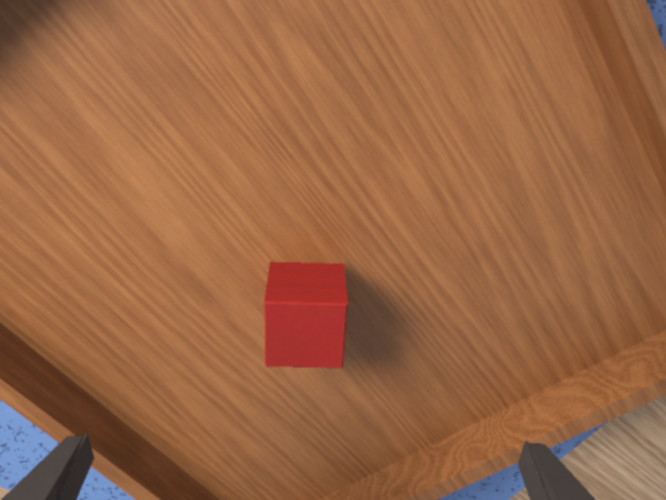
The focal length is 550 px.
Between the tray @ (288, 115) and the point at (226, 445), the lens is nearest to the tray @ (288, 115).
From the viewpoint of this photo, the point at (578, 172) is 18.0 cm away.
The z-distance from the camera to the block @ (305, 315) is 17.2 cm.
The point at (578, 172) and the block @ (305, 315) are 9.9 cm apart.
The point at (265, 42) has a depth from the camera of 15.8 cm.
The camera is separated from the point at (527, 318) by 20.7 cm.
